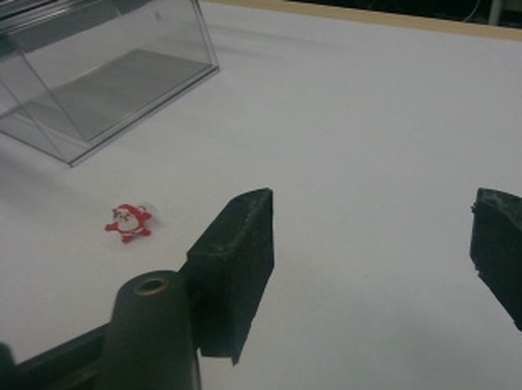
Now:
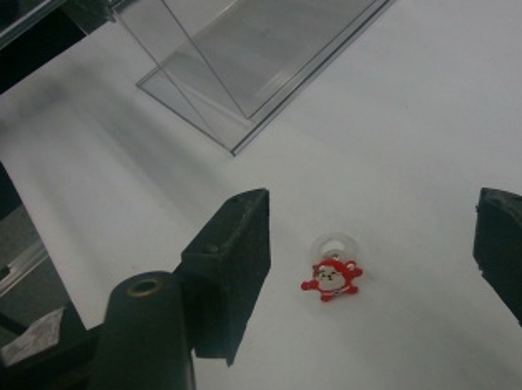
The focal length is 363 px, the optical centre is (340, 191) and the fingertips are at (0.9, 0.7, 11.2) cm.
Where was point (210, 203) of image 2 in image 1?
[44, 199]
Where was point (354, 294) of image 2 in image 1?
[148, 236]
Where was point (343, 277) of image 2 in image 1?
[136, 219]
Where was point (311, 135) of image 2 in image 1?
[138, 151]
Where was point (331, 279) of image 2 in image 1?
[127, 221]
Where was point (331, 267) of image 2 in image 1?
[125, 210]
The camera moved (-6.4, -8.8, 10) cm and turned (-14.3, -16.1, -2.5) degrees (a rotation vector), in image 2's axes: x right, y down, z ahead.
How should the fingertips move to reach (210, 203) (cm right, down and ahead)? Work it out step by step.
Same point in image 1: (44, 199)
Lens distortion: small
Without the rotation = (44, 199) rotated by (14.3, 16.1, 2.5) degrees = (182, 103)
Shift in y = 103 − 203 = -100 px
Pixels from centre = 103 − 191 = -88 px
Depth = (focal length × move down − pixels from centre × move ahead) / shift = (363 × (-8.8) − (-88) × 10) / (-100) = (-3194.4 − (-880)) / (-100) = -2314.4 / (-100) = 23.1 cm
Right of the camera = (x − centre x) × depth / focal length = (210 − 340) × 23.1 / 363 = -8.3 cm
Down from the camera = (y − centre y) × depth / focal length = (203 − 191) × 23.1 / 363 = 0.8 cm
Offset = (right, down, depth) − fingertips = (-8.3, 0.8, 23.1) − (0.9, 0.7, 11.2) = (-9.2, 0.1, 11.9) cm
If I closed now, would that point be between the fingertips? no
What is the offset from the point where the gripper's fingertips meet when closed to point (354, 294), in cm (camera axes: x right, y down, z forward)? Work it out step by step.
Same point in image 1: (148, 236)
Lens distortion: small
Without the rotation = (148, 236) rotated by (14.3, 16.1, 2.5) degrees = (265, 139)
Shift in y = 139 − 294 = -155 px
Pixels from centre = 139 − 191 = -52 px
Depth = (focal length × move down − pixels from centre × move ahead) / shift = (363 × (-8.8) − (-52) × 10) / (-155) = (-3194.4 − (-520)) / (-155) = -2674.4 / (-155) = 17.3 cm
Right of the camera = (x − centre x) × depth / focal length = (354 − 340) × 17.3 / 363 = 0.7 cm
Down from the camera = (y − centre y) × depth / focal length = (294 − 191) × 17.3 / 363 = 4.9 cm
Offset = (right, down, depth) − fingertips = (0.7, 4.9, 17.3) − (0.9, 0.7, 11.2) = (-0.2, 4.2, 6.1) cm
If I closed now, would that point be between the fingertips? no
